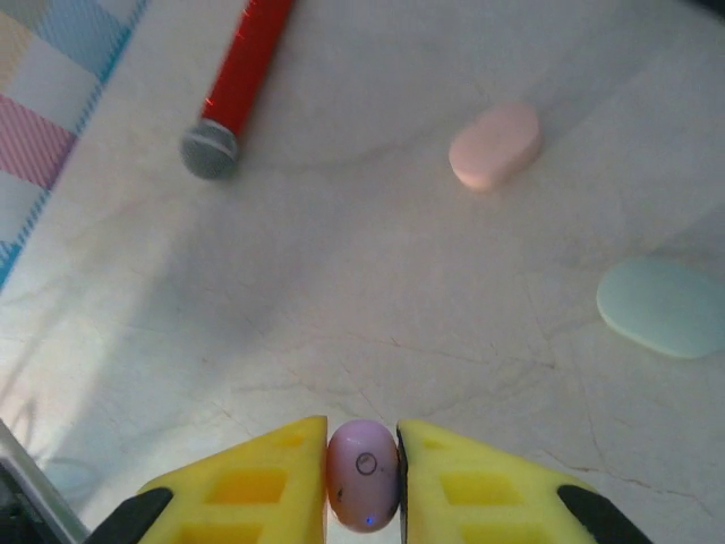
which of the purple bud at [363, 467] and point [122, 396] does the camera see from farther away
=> point [122, 396]
